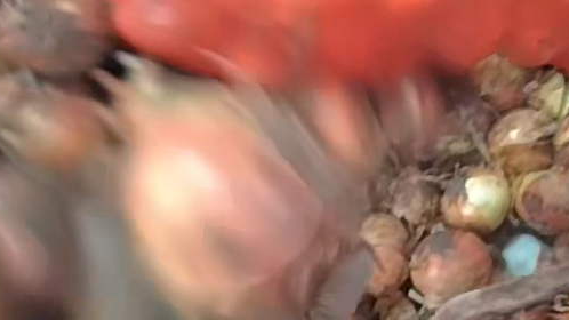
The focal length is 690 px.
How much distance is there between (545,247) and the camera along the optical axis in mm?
732

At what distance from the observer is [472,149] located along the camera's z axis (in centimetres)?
76.0

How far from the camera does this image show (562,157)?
0.697 m

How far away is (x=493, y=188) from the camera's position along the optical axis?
28.44 inches

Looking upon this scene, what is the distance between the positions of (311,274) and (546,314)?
0.712ft

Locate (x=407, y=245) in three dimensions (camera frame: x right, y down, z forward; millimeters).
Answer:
(132, 90, 729)

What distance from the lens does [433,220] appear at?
76.6 centimetres

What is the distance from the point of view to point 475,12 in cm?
64.4

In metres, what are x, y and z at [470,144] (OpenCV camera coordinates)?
(0.211, -0.016, 0.757)

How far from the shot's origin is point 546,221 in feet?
2.278

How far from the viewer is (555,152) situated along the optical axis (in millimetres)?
710

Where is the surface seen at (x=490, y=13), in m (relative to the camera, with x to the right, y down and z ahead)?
(0.205, -0.146, 0.651)

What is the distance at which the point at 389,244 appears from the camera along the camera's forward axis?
72.0cm
